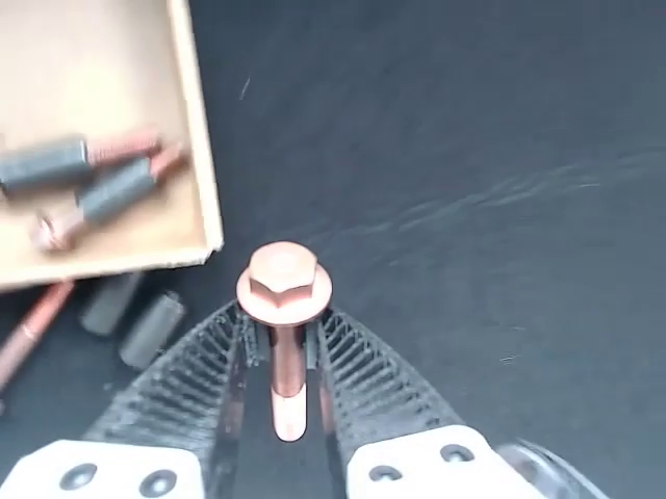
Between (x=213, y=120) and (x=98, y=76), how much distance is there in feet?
0.173

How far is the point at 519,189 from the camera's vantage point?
273 mm

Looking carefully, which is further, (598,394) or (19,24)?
(598,394)

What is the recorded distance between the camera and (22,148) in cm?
20.5

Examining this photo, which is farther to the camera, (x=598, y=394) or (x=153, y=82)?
(x=598, y=394)

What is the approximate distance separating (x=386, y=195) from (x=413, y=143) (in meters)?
0.032

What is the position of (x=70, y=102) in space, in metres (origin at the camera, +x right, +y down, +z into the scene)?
(-0.111, -0.062, 0.210)

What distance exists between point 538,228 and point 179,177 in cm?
20.2

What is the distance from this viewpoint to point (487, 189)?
10.56 inches

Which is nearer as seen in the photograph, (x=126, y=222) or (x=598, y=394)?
(x=126, y=222)

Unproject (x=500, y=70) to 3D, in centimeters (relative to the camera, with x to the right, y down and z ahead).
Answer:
(9.8, -9.6, 26.3)

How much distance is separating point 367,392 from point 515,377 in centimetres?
22.0

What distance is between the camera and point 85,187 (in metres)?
0.210

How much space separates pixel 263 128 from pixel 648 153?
23.6cm

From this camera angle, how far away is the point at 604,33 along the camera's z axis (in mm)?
276

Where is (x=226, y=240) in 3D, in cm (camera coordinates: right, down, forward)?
(-4.8, -0.1, 23.7)

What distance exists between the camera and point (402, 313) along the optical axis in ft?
0.861

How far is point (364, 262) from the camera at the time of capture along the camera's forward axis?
25.5 cm

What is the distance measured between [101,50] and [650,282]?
0.336m

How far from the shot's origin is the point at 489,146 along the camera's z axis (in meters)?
0.266

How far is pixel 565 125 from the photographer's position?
27.6 cm
